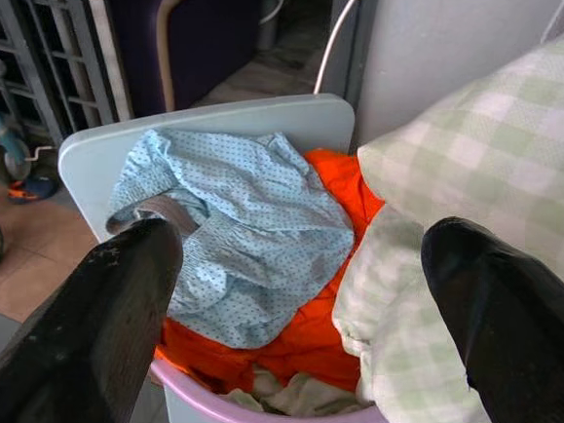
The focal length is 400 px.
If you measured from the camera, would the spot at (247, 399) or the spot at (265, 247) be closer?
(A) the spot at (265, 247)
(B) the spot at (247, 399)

B

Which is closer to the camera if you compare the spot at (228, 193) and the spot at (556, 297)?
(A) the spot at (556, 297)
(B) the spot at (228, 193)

A

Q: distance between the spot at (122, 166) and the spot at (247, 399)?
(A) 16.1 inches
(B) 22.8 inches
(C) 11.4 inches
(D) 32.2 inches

C

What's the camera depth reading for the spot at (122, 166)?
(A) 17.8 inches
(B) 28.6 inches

A

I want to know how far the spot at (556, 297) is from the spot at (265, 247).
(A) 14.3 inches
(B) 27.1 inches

A

